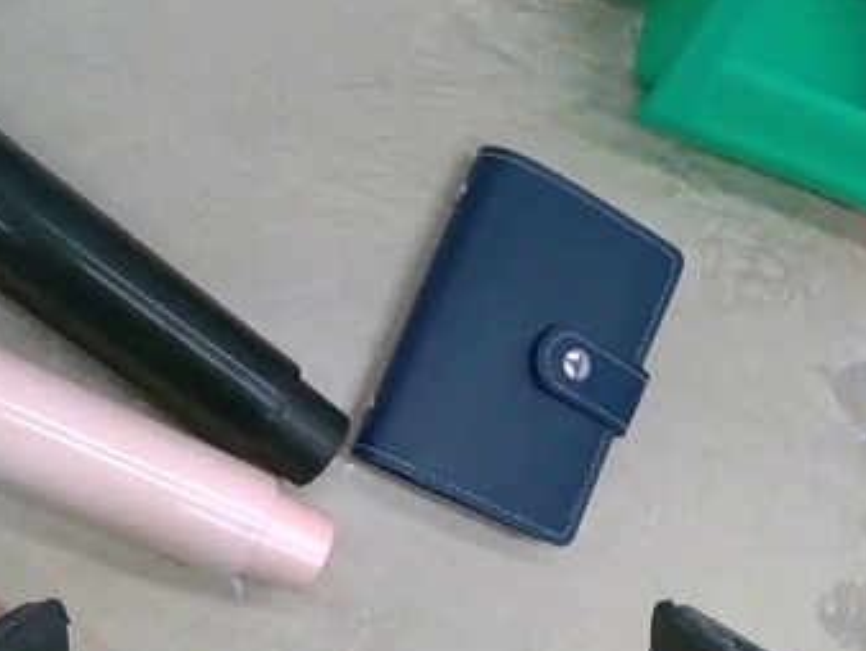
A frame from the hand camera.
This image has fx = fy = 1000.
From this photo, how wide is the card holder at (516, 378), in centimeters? Best guess: 7.7 centimeters.
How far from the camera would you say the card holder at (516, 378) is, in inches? 11.8 inches or so.
